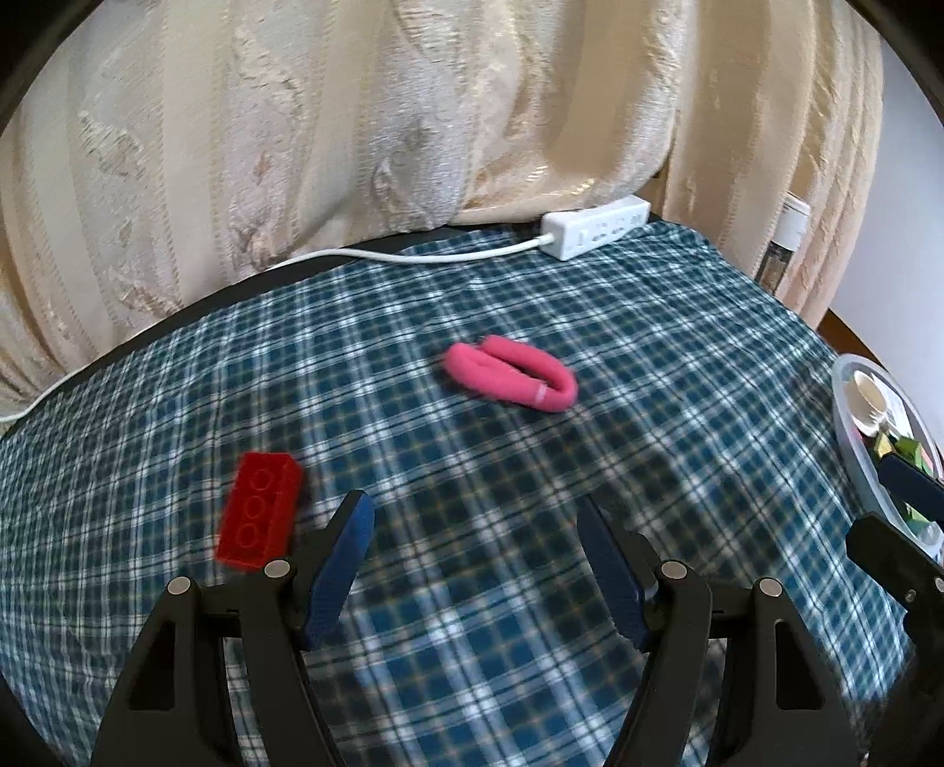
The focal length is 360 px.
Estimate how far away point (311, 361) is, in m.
0.249
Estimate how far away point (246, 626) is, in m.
0.052
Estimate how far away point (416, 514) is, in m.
0.176
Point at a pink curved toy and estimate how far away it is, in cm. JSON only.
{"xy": [483, 369], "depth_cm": 20.8}
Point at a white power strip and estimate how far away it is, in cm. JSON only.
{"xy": [578, 232], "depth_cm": 32.7}
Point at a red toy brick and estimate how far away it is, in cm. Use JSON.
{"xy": [260, 504], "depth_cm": 15.5}
